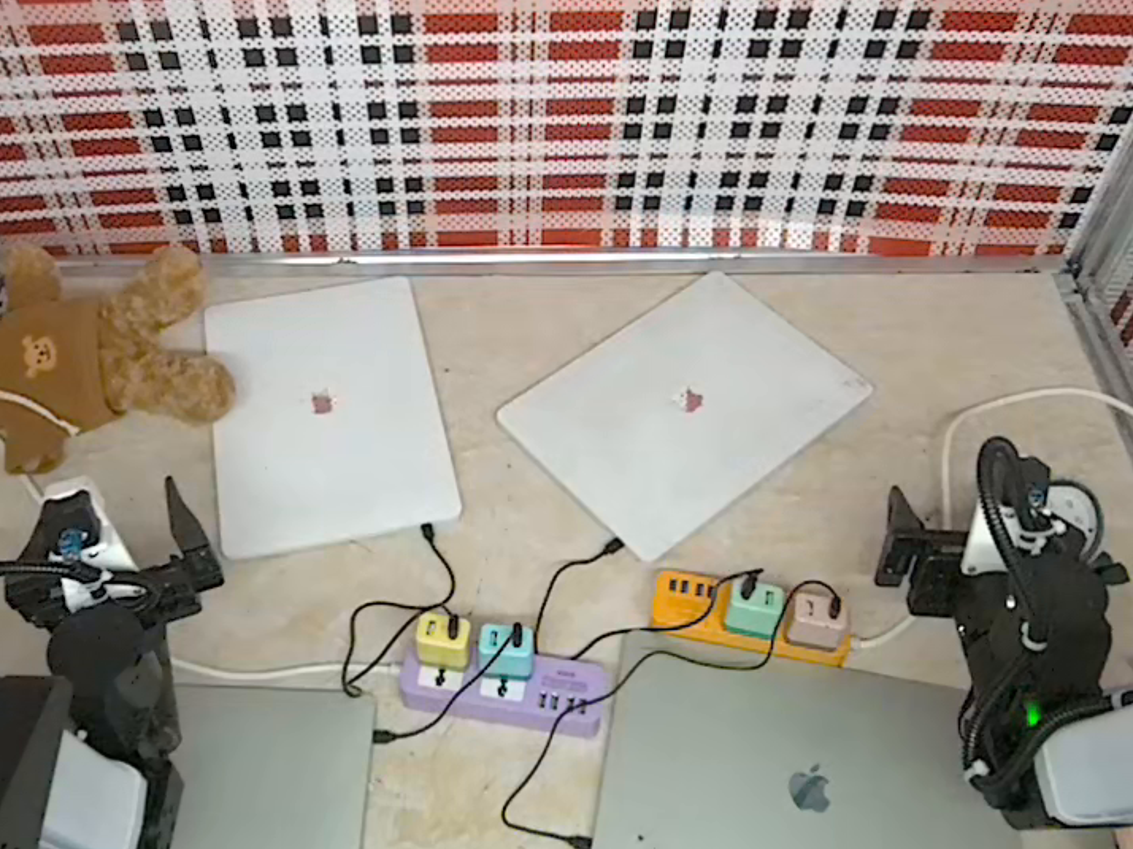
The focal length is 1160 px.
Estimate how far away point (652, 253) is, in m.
1.293
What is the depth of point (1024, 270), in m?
1.270
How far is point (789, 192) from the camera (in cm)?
124.5
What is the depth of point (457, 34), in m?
1.082
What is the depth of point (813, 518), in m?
1.048
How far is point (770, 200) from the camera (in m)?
1.250
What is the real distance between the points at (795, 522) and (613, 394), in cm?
21.0
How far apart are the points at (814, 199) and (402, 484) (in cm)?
55.3
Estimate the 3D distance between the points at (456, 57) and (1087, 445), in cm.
69.4
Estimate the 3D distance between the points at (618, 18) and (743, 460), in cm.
42.4
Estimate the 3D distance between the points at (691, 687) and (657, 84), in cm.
56.9
